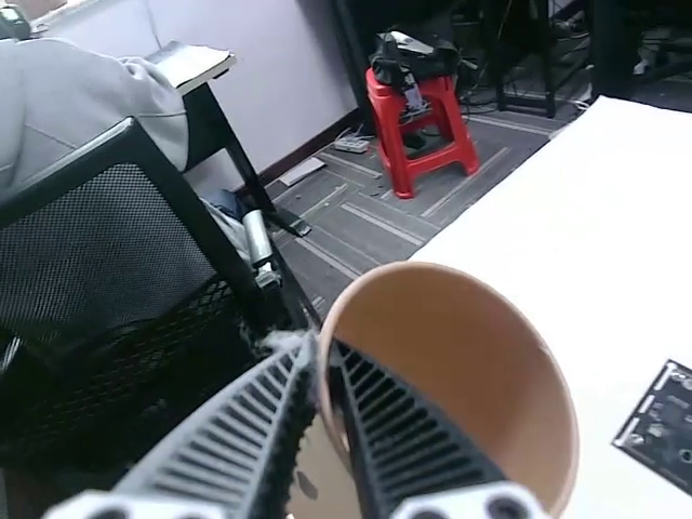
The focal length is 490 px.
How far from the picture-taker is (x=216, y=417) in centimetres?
9.8

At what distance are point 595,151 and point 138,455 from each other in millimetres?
752

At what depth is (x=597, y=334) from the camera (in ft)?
1.303

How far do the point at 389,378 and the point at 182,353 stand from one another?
67.8 cm

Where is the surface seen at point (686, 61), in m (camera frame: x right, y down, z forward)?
(1.156, -0.673, 1.652)

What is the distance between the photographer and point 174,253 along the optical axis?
0.641 m

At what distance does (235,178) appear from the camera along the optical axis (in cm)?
174.7

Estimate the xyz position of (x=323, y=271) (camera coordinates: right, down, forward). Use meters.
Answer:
(-0.070, 0.040, 1.506)

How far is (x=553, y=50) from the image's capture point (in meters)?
1.904

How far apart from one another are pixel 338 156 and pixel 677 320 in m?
1.681

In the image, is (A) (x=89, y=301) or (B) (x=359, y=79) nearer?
(A) (x=89, y=301)

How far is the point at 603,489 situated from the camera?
31.9cm

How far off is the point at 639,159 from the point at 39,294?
0.709 metres

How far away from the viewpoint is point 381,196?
1686 mm

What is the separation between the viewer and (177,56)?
4.837ft

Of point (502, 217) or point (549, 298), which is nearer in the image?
point (549, 298)

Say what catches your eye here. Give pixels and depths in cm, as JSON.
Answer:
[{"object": "brown paper cup", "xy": [454, 368], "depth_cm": 18.6}]

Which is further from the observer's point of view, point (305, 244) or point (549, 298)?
point (305, 244)
